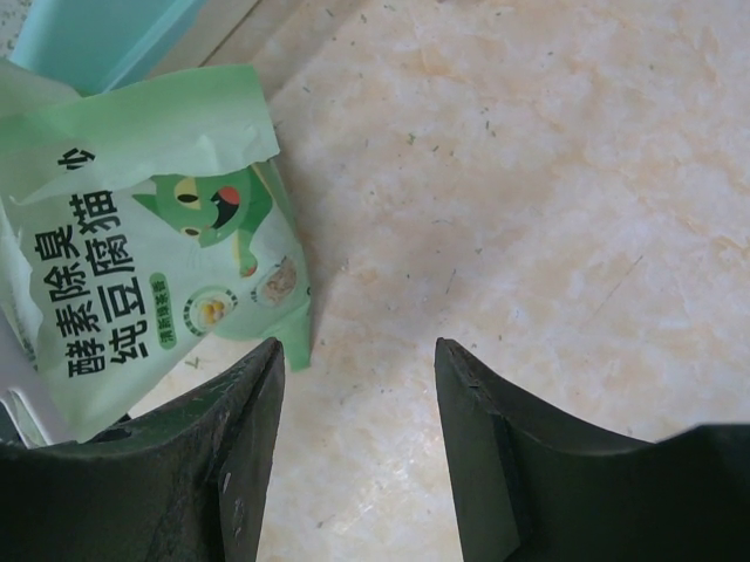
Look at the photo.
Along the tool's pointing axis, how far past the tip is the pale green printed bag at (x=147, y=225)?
~6.0in
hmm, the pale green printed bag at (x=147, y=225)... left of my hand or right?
Left
